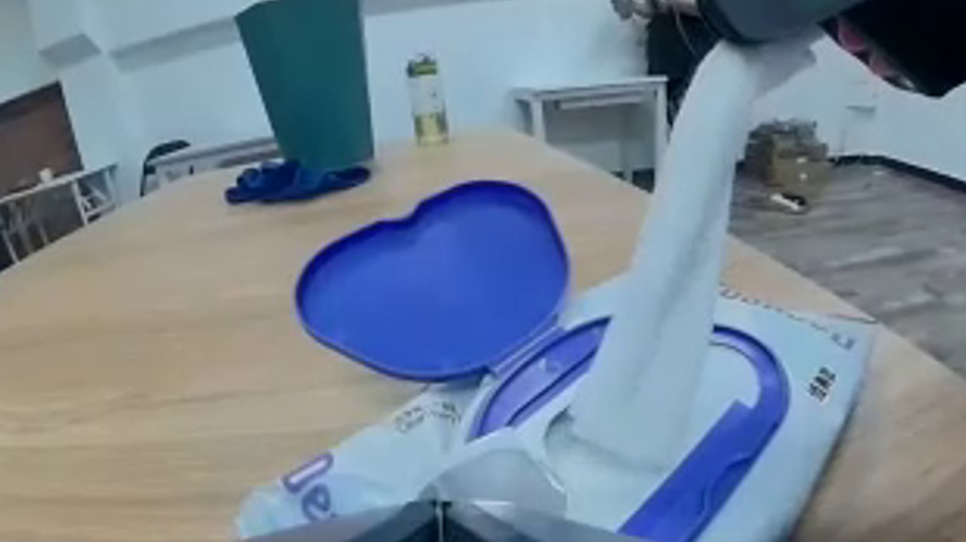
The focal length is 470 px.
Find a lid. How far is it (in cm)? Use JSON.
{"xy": [450, 288], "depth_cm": 17.0}
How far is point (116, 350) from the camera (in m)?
0.257
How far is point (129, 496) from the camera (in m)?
0.148
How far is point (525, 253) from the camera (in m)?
0.177
